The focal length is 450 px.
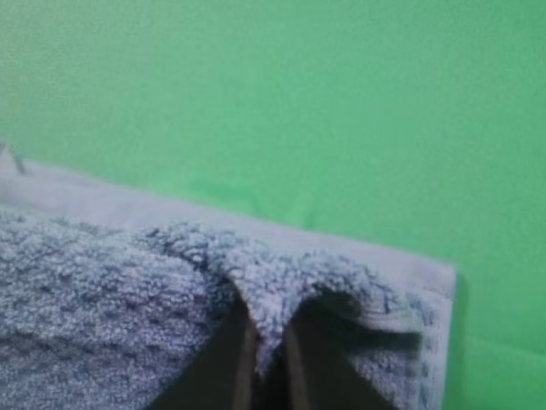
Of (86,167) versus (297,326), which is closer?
(297,326)

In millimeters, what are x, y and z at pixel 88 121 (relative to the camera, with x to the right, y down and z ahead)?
(-83, -38, 202)

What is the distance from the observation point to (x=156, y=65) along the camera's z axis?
20.8 centimetres

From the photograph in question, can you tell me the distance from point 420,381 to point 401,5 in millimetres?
166

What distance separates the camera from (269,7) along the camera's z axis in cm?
21.4

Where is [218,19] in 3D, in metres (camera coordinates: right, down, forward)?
(-0.026, -0.088, 0.212)

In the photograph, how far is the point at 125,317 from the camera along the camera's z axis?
0.491 feet

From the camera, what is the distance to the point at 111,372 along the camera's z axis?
152mm

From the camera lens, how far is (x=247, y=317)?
0.328 ft

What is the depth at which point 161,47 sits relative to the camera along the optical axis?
209 mm

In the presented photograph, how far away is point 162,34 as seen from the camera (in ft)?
0.692

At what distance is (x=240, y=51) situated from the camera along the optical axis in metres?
0.209

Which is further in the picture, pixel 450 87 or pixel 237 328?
pixel 450 87

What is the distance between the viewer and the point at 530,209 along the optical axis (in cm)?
19.7

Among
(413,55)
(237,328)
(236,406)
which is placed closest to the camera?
(236,406)

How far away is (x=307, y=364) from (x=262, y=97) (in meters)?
0.145

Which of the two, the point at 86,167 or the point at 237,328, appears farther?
the point at 86,167

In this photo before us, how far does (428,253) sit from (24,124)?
0.186 meters

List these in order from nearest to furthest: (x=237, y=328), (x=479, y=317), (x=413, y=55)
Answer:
(x=237, y=328) → (x=479, y=317) → (x=413, y=55)

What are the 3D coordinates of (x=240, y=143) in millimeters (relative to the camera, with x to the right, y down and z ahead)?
(-14, -28, 200)

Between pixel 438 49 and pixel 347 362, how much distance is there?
173 mm

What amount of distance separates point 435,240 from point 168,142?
12.3cm
